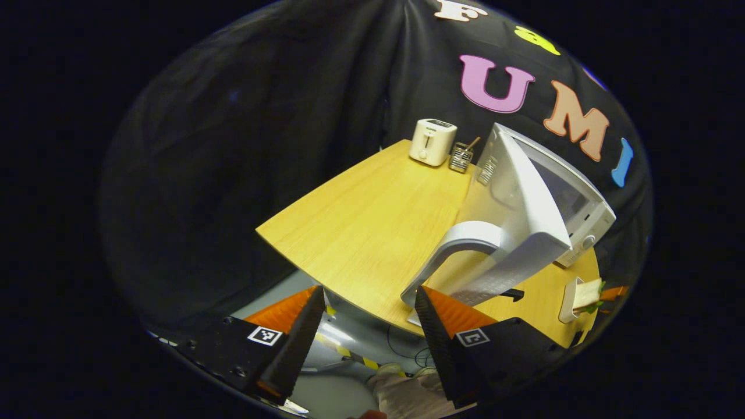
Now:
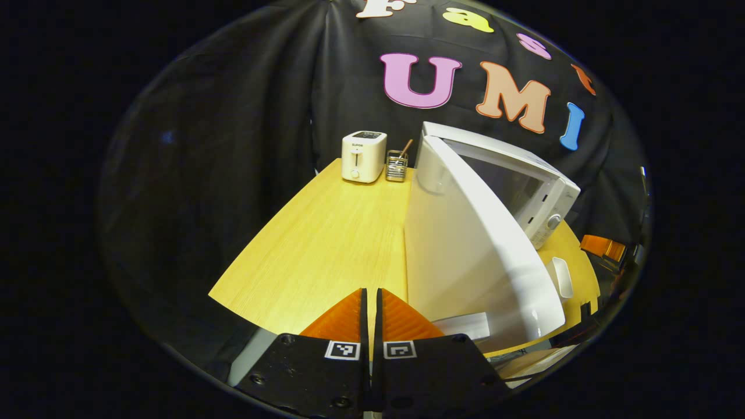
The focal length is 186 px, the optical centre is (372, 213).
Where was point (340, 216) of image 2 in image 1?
[403, 187]
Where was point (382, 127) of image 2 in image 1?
[453, 120]
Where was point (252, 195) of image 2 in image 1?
[320, 154]
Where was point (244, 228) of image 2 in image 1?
[302, 182]
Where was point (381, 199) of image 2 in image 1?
[442, 183]
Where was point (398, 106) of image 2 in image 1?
[472, 105]
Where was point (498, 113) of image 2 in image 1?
[563, 131]
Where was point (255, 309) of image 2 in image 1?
[303, 251]
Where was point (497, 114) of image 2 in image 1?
[561, 133]
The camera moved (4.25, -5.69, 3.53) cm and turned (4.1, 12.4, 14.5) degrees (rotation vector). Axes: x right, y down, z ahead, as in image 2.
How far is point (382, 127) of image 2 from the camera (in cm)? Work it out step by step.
Match in image 1: (453, 120)
Lens distortion: too large to triangulate
Estimated depth ≈ 75.4 cm
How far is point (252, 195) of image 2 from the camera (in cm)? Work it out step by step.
Match in image 1: (320, 154)
Lens distortion: too large to triangulate
Estimated depth ≈ 53.8 cm
